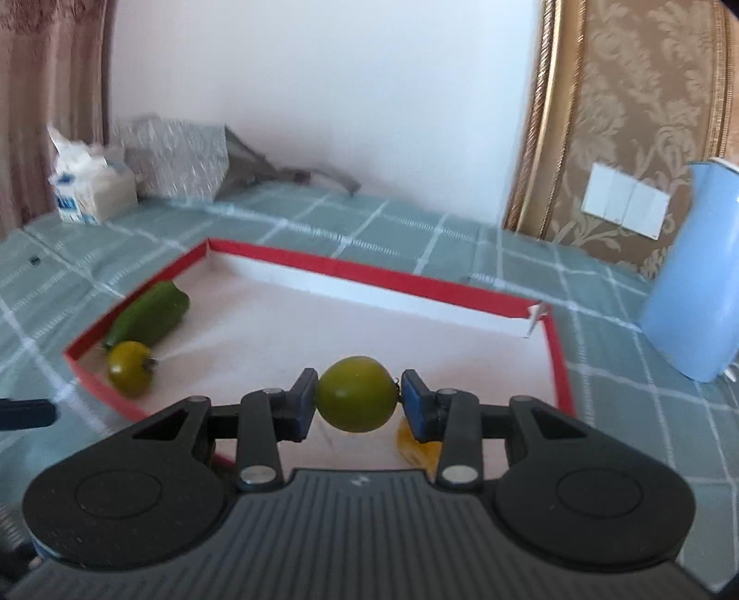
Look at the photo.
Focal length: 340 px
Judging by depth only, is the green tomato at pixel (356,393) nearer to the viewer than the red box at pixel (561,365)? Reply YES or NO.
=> YES.
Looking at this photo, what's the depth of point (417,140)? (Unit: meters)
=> 0.63 meters.
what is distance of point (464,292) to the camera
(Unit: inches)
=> 11 inches.
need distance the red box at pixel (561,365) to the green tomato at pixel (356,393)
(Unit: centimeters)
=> 16 centimeters.
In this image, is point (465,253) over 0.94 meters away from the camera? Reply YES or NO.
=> NO.
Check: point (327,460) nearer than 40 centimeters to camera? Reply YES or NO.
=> YES.
